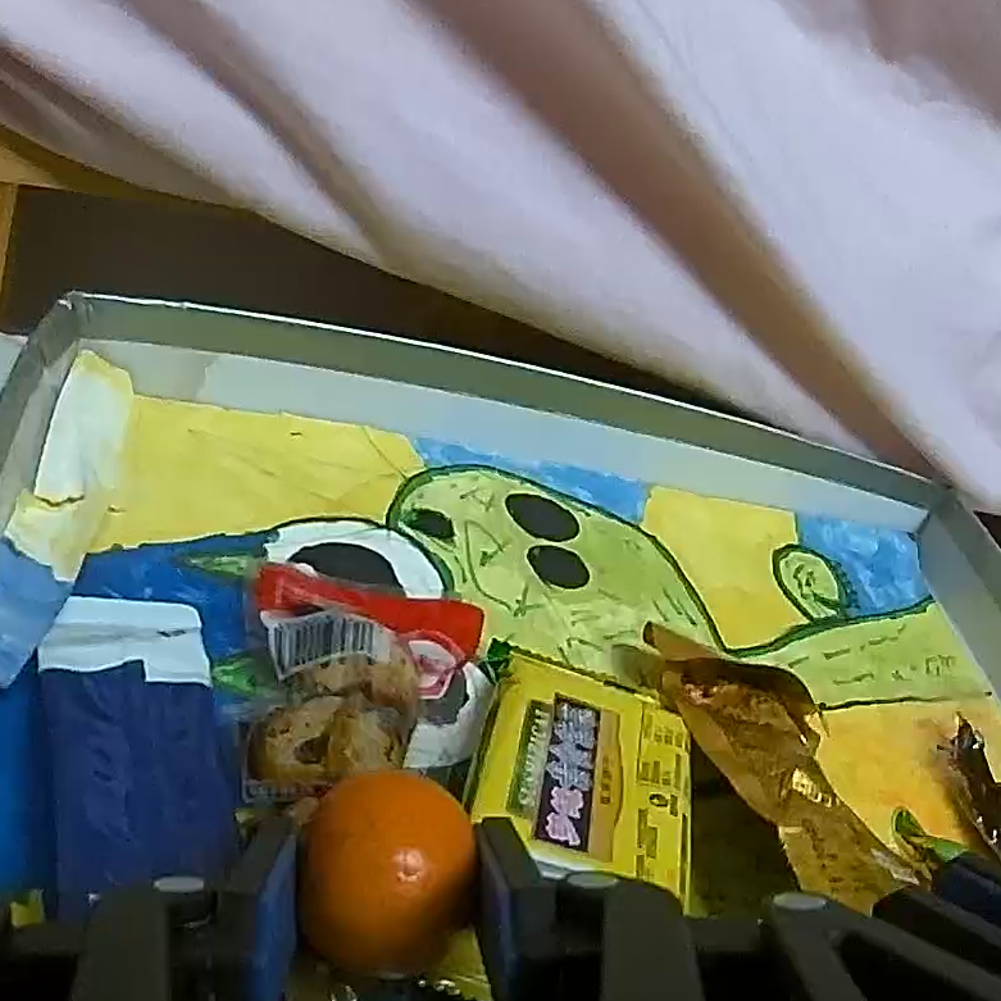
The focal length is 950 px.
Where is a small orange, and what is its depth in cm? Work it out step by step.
Location: (386, 872)
Opposite edges: (381, 979), (395, 770)
Span in pixels = √((395 − 381)² + (979 − 770)²) = 209 px
Actual span ≈ 3.1 cm
Distance from the camera = focal length × actual span / span in pixels = 950 × 3.1 / 209 = 14.1 cm
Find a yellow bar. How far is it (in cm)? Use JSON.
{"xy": [578, 763], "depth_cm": 20.5}
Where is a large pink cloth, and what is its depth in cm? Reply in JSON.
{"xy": [508, 45], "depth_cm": 24.6}
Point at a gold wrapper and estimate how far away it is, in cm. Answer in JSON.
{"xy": [764, 750], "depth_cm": 22.2}
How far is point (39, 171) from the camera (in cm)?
26.0
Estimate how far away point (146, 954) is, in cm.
8.4
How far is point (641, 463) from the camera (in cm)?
32.7
